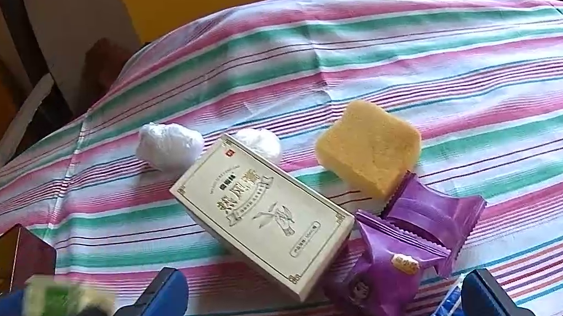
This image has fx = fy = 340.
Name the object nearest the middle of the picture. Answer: It is a cream-coloured box with Chinese writing and a drawing on its front.
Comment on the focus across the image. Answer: Mostly clear, with a blurry lower-left corner.
How far apart, point to point, are the cream box seen at column 266, row 214 and the yellow sponge seen at column 368, row 148, in cm? Digits only. Answer: 8.4
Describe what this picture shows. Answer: A cream box, a yellow sponge-like block, two purple wrapped packets and some white crumpled lumps lie on a striped cloth, with dark gripper tips at the bottom edge.
